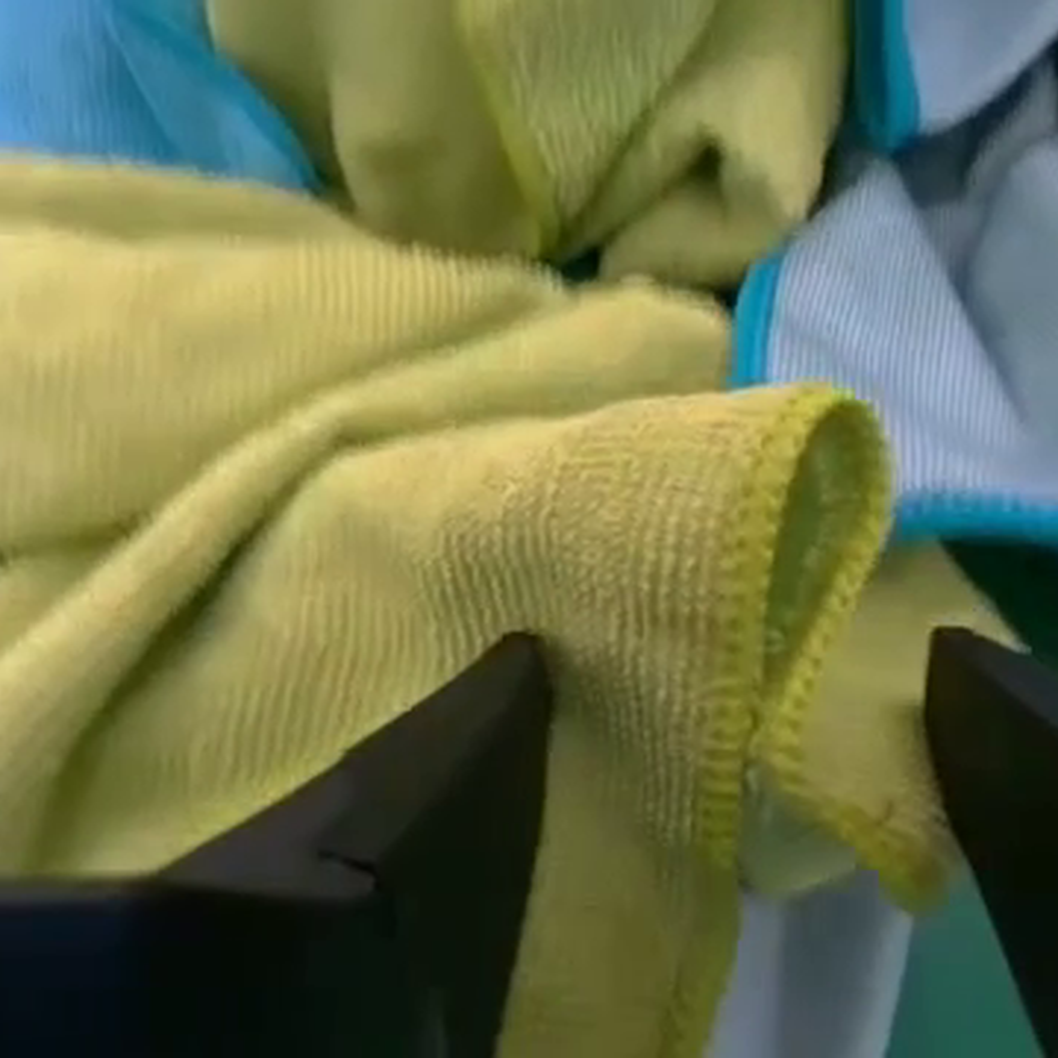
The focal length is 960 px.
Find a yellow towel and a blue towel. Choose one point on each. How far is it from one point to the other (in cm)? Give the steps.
Yellow towel: at (548, 130), depth ≈ 17.3 cm
Blue towel: at (77, 77), depth ≈ 20.5 cm
Difference in the image plane ≈ 10.9 cm
Depth difference = 20.5 − 17.3 = 3.2 cm
Straight-line distance = √(difference in the image plane² + depth difference²) = √(10.9² + 3.2²) = 11.4 cm
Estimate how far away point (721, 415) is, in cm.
9.5
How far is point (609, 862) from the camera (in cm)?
10.1
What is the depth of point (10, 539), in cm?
12.9
